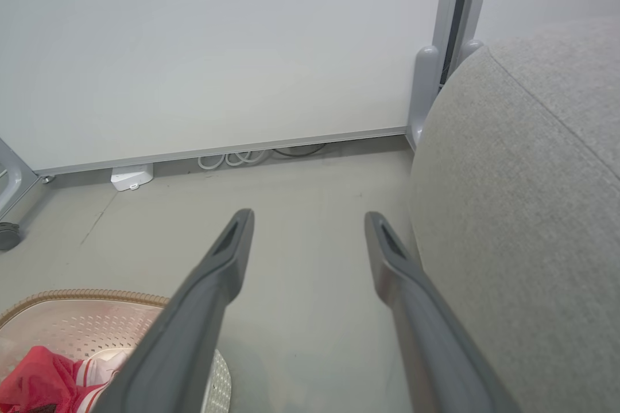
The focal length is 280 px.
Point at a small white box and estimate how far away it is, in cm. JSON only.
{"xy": [131, 176], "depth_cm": 69.3}
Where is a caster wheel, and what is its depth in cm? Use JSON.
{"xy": [3, 236], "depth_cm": 58.8}
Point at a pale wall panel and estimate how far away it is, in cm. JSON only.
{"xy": [204, 74], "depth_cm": 52.0}
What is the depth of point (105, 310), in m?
0.341
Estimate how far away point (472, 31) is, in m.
0.480
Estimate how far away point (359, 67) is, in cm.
51.9
